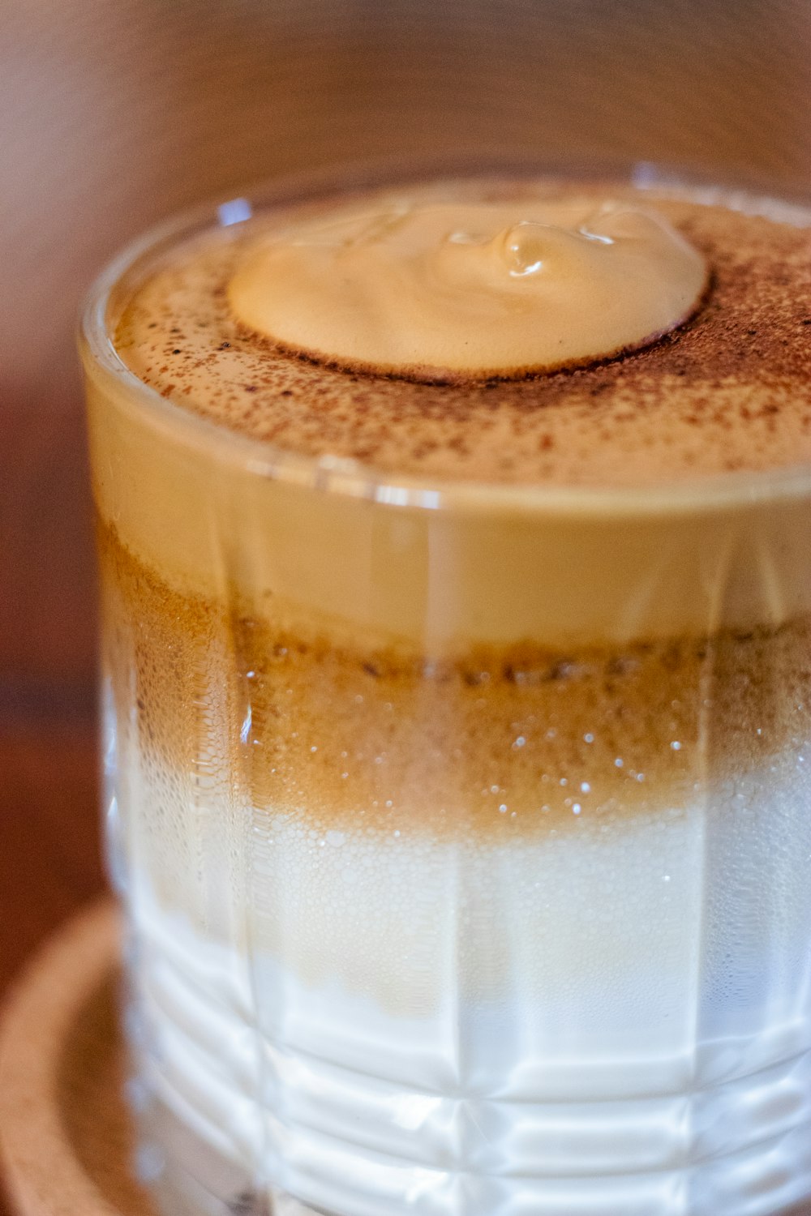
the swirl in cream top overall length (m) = 0.047
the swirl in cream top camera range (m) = 0.200
